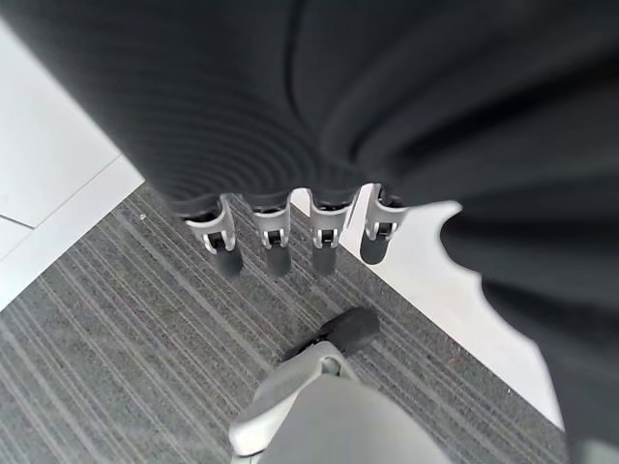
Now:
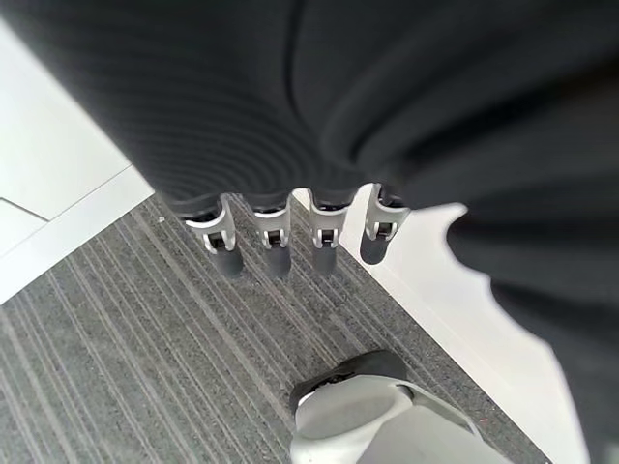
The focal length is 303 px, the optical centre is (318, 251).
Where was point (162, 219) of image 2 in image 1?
[143, 216]
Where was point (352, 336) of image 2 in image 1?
[332, 303]
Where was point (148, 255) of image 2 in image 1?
[134, 252]
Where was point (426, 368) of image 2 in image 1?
[398, 322]
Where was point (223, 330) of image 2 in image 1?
[214, 311]
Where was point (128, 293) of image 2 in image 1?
[119, 289]
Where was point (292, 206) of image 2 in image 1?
hidden
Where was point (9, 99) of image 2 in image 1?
out of view
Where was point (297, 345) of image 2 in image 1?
[283, 317]
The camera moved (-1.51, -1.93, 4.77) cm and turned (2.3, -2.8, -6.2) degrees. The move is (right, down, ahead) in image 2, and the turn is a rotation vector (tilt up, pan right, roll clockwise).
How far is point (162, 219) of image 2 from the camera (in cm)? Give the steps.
Match in image 1: (143, 216)
Lens distortion: small
Corrected for the turn = (143, 216) rotated by (-2.3, 2.8, 6.2) degrees = (167, 212)
Parallax in y = 212 - 219 = -7 px, too small to triangulate
Depth ≈ 56.6 cm
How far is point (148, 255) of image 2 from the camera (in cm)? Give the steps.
Match in image 1: (134, 252)
Lens distortion: small
Corrected for the turn = (134, 252) rotated by (-2.3, 2.8, 6.2) degrees = (154, 245)
Parallax in y = 245 - 255 = -10 px
Pixels from centre = 245 - 251 = -6 px
Depth = (focal length · move down - pixels from centre · move ahead) / parallax = (303 · (-1.93) - (-6) · 4.77) / (-10) = (-584.79 - (-28.62)) / (-10) = -556.17 / (-10) = 55.6 cm
